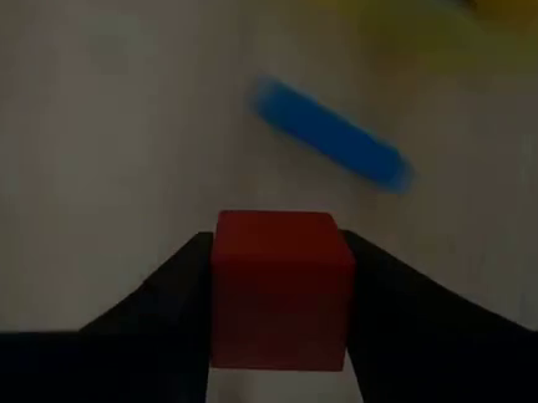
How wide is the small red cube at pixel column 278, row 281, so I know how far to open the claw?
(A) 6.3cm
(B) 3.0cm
B
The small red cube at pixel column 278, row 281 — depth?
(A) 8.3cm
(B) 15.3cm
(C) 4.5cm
A
